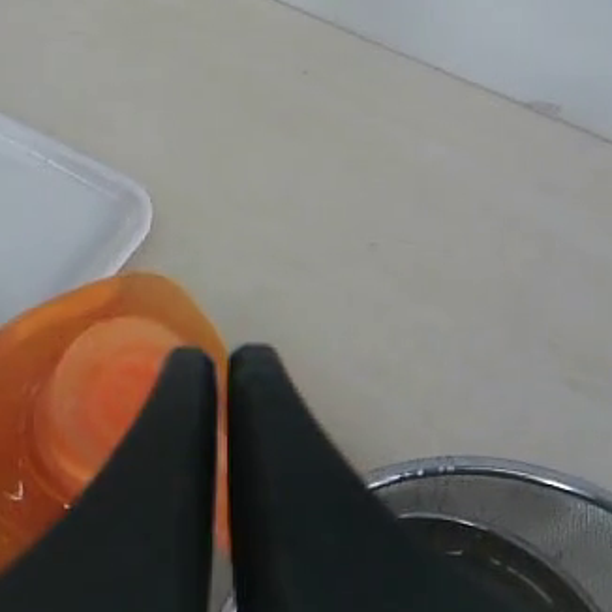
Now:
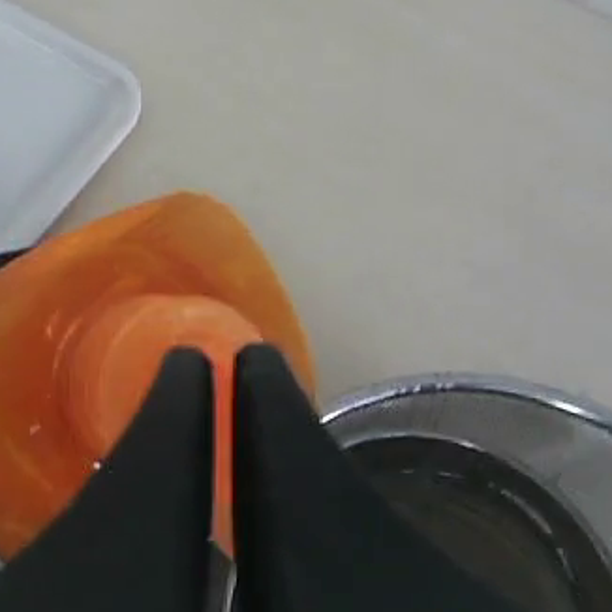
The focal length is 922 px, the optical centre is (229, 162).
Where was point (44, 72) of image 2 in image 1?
[59, 190]
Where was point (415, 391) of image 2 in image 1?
[419, 474]
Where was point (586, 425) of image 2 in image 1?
[581, 503]
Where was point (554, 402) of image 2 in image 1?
[549, 481]
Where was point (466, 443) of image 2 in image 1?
[469, 523]
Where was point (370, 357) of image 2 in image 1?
[376, 451]
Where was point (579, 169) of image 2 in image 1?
[562, 267]
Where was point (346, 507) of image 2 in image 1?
on the gripper
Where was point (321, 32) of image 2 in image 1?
[316, 147]
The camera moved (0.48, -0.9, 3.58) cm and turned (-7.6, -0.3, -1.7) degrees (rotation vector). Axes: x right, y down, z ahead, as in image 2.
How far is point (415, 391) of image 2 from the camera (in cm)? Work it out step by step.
Same point in image 1: (419, 474)
Lens distortion: small
Without the rotation = (419, 474) rotated by (7.6, 0.3, 1.7) degrees = (410, 348)
Shift in y = 348 - 391 = -43 px
Pixels from centre = 348 - 162 = 186 px
Depth = (focal length * move down - pixels from centre * move ahead) / shift = (922 * (-0.9) - 186 * 3.58) / (-43) = (-829.8 - 665.88) / (-43) = -1495.68 / (-43) = 34.8 cm
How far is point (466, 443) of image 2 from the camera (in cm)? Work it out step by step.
Same point in image 1: (469, 523)
Lens distortion: small
Without the rotation = (469, 523) rotated by (7.6, 0.3, 1.7) degrees = (455, 395)
Shift in y = 395 - 443 = -48 px
Pixels from centre = 395 - 162 = 233 px
Depth = (focal length * move down - pixels from centre * move ahead) / shift = (922 * (-0.9) - 233 * 3.58) / (-48) = (-829.8 - 834.14) / (-48) = -1663.94 / (-48) = 34.7 cm
